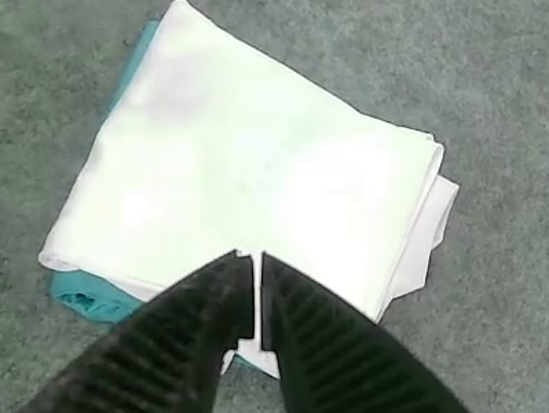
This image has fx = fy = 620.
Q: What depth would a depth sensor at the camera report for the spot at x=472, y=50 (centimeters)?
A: 39.0
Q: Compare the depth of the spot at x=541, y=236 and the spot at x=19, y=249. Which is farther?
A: spot at x=541, y=236
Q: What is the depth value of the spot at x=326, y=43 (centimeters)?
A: 35.7
